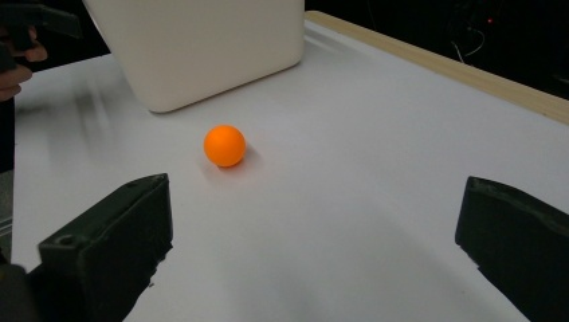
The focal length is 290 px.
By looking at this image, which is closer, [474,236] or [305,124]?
[474,236]

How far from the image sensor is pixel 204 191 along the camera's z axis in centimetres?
27.1

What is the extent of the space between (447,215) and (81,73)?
0.56 metres

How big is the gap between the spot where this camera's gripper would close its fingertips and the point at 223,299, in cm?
13.2

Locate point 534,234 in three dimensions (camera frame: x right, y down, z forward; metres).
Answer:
(0.054, 0.016, 0.062)

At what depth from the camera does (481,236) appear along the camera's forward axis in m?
0.08

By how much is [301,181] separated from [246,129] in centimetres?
10.4

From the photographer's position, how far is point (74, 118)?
380mm

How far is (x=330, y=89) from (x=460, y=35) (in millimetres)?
1288

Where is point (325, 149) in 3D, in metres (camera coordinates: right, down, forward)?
(0.042, -0.012, 0.299)

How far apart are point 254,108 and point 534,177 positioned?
290mm

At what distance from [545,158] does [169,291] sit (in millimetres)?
336

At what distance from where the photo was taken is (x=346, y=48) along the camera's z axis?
467mm

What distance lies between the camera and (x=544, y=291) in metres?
0.06

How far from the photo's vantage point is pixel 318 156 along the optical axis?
0.959ft

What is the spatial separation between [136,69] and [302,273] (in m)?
0.27

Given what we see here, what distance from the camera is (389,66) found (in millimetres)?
414

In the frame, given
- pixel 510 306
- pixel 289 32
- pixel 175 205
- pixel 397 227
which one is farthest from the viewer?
pixel 289 32

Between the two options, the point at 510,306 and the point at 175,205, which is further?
the point at 175,205

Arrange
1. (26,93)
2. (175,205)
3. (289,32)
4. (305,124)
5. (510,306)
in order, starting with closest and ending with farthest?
(510,306) → (175,205) → (305,124) → (289,32) → (26,93)

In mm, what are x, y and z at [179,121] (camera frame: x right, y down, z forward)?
(-128, -48, 357)

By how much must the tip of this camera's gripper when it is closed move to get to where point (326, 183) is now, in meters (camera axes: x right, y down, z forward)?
(0.030, 0.014, 0.153)

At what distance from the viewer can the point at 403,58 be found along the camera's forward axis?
449 millimetres

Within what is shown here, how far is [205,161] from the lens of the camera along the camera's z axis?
0.986 ft

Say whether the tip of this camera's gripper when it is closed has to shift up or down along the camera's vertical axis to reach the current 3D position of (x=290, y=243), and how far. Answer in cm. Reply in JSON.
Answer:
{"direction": "down", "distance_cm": 5.7}

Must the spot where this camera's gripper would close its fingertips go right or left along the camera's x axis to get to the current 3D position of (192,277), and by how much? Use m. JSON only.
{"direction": "left", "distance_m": 0.075}
